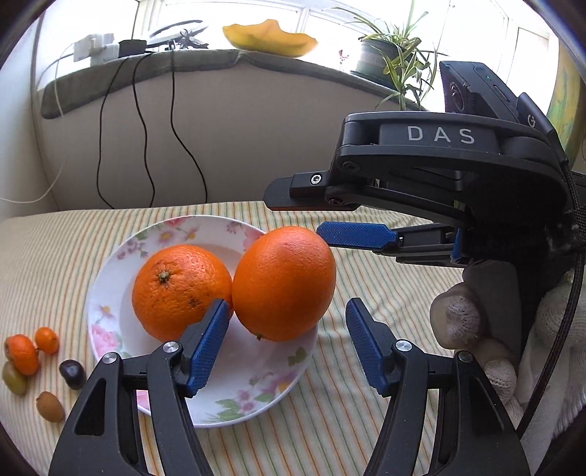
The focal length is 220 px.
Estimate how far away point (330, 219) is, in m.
0.294
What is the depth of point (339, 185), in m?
0.088
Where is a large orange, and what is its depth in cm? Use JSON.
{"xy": [284, 285], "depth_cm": 11.8}
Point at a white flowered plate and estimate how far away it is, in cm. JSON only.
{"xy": [253, 374], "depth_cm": 13.2}
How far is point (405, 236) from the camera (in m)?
0.135
